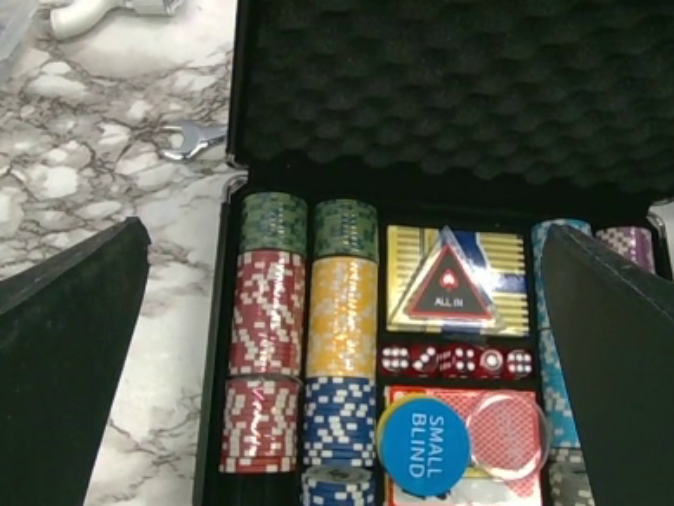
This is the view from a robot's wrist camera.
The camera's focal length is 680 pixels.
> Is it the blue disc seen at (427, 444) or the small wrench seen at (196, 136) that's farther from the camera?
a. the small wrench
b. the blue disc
a.
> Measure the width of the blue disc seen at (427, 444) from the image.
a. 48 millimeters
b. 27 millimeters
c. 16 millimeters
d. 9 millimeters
a.
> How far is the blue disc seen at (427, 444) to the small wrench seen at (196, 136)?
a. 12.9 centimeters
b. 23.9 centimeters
b.
